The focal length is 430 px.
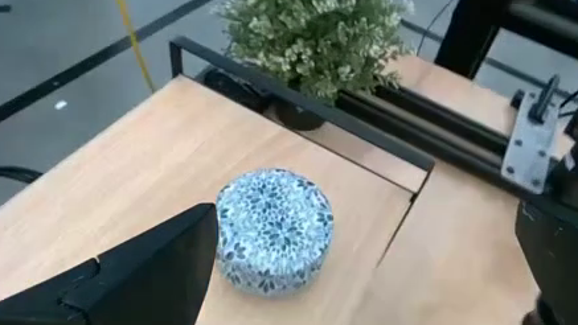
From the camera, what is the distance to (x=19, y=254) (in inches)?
9.12

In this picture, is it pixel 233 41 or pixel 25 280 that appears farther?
pixel 233 41

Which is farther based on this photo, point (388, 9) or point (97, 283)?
point (388, 9)

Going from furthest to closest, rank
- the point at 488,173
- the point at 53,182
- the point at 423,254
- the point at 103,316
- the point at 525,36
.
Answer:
the point at 525,36
the point at 488,173
the point at 423,254
the point at 53,182
the point at 103,316

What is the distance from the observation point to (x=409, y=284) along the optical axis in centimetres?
40.3

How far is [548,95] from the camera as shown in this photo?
0.538 meters

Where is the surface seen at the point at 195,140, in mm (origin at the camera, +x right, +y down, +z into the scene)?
(-62, -15, 293)

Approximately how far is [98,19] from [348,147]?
1.960 m

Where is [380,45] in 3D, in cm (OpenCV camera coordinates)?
(8.3, -10.6, 37.9)

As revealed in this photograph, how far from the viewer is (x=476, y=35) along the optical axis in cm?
75.9

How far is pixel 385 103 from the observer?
55.1cm

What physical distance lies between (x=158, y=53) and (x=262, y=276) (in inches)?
76.89

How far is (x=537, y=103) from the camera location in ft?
1.802

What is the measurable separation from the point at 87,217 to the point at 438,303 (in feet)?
1.002

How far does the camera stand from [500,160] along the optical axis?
1.631ft

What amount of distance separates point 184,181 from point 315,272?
0.103 metres

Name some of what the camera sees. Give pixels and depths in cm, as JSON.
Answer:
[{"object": "blue patterned round candle tin", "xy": [274, 227], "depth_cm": 21.1}]

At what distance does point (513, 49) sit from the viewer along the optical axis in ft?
7.293
